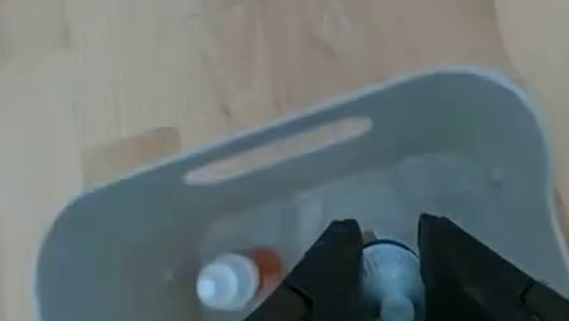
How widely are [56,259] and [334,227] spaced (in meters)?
0.086

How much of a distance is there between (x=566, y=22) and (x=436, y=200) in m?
0.086

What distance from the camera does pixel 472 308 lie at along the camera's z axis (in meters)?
0.071

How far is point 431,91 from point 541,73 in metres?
0.077

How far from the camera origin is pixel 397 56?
8.34 inches

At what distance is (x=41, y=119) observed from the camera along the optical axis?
26.0 cm

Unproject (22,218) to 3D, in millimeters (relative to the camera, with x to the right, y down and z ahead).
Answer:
(-118, 26, 254)

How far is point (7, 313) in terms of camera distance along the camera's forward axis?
0.249 m

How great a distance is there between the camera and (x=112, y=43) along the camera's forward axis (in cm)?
25.5

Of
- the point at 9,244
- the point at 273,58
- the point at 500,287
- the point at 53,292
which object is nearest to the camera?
the point at 500,287

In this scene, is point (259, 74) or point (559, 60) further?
point (259, 74)

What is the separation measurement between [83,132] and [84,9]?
0.201ft

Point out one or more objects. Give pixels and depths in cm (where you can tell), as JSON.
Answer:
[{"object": "white-capped bottle", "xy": [387, 285], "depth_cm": 9.3}, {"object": "tray", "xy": [464, 119]}]

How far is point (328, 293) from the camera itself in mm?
72

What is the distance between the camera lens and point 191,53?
24.1 centimetres

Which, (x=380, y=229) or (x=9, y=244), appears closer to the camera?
(x=380, y=229)

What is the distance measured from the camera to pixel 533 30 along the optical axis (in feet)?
0.646

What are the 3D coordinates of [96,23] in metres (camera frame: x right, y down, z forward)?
(-0.089, -0.065, 0.260)
